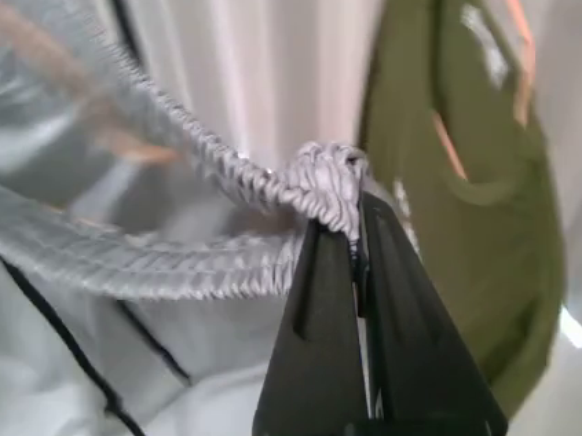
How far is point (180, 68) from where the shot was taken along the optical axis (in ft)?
4.913

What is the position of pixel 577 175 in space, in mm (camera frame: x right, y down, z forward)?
(633, -94, 951)

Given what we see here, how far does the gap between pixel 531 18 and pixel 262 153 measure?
0.905 m

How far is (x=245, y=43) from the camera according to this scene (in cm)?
127.0

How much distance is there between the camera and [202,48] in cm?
143.3

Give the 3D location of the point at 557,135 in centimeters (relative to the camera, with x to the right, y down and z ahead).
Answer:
(57.5, -17.8, 92.9)

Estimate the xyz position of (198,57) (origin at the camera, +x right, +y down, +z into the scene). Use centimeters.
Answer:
(-30.0, -52.4, 145.8)

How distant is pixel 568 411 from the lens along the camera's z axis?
1018mm

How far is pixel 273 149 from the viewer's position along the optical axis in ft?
4.786

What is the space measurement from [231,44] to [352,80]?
406 mm

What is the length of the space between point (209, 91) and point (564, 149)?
3.623 ft

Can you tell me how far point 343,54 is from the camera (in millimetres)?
1148

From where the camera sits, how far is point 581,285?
1.113 meters

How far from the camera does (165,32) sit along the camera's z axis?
4.654 feet

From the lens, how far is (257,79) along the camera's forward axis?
4.272 feet

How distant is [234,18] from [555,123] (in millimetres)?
868

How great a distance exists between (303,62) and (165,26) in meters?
0.482
